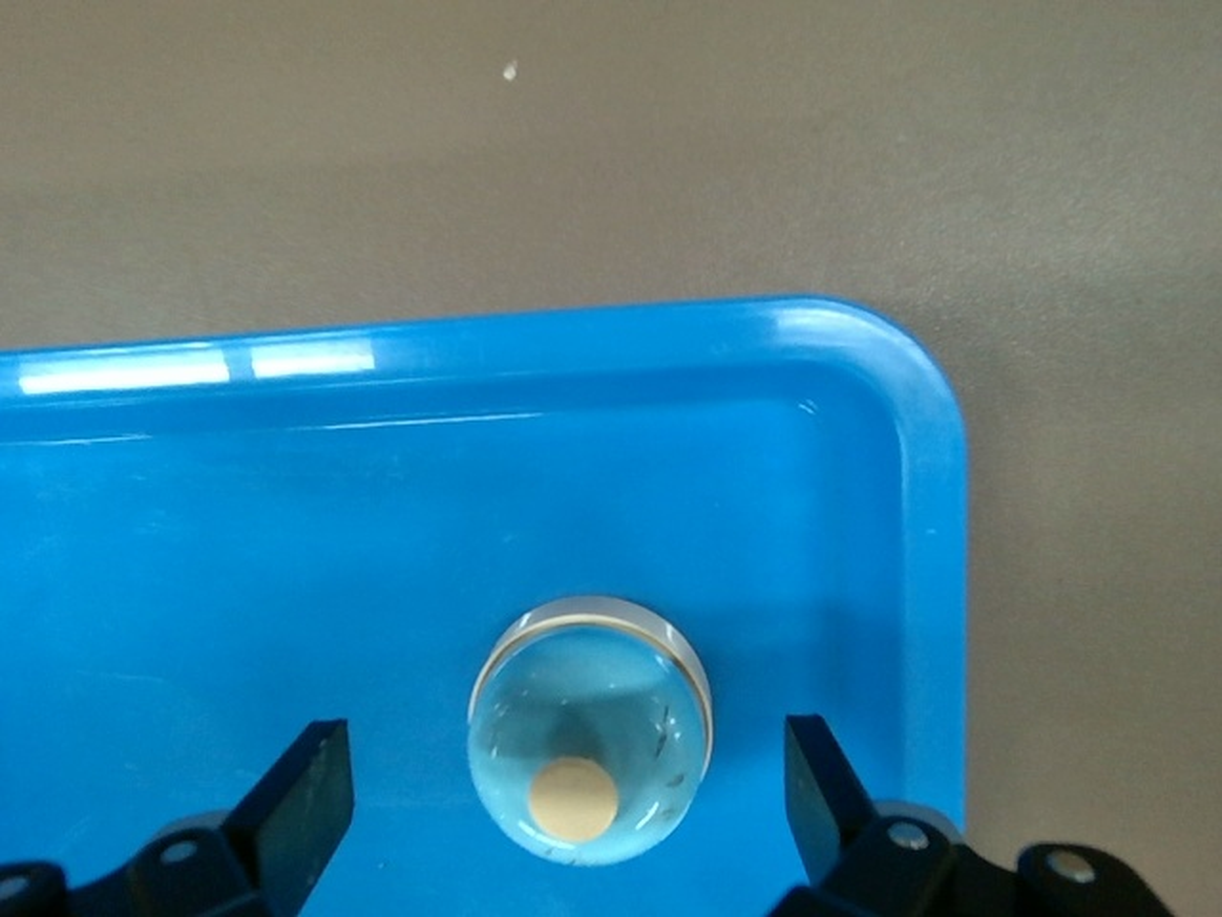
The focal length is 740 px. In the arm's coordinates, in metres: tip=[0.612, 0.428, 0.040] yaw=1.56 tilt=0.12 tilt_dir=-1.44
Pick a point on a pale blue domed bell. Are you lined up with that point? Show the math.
Pale blue domed bell: pixel (592, 749)
Where the gripper would land: (569, 721)
Offset right in the image ≈ 0.005 m
Offset up in the image ≈ -0.006 m
Image right, in the arm's axes = (cos(yaw), sin(yaw)) = (cos(1.56), sin(1.56)) = (0.011, 1.000)
Image up, in the arm's axes = (-sin(yaw), cos(yaw)) = (-1.000, 0.011)
Move = offset right × image right + offset up × image up = 0.005 × (0.011, 1.000) + (-0.006) × (-1.000, 0.011) = (0.006, 0.005) m
Goal = tip + move = (0.612, 0.428) + (0.006, 0.005) = (0.618, 0.433) m
Distance to move = √(0.006² + 0.005²) = 0.008 m
Lined up (within 0.02 m)? 0.008 < 0.02, so yes
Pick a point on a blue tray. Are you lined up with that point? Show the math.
Blue tray: pixel (382, 554)
Where the gripper would land: (569, 721)
Offset right in the image ≈ -0.057 m
Offset up in the image ≈ 0.028 m
Image right, in the arm's axes = (cos(yaw), sin(yaw)) = (cos(1.56), sin(1.56)) = (0.011, 1.000)
Image up, in the arm's axes = (-sin(yaw), cos(yaw)) = (-1.000, 0.011)
Move = offset right × image right + offset up × image up = -0.057 × (0.011, 1.000) + 0.028 × (-1.000, 0.011) = (-0.029, -0.057) m
Goal = tip + move = (0.612, 0.428) + (-0.029, -0.057) = (0.583, 0.371) m
Distance to move = √((-0.029)² + (-0.057)²) = 0.064 m
Lined up (within 0.02 m)? 0.064 ≥ 0.02, so no
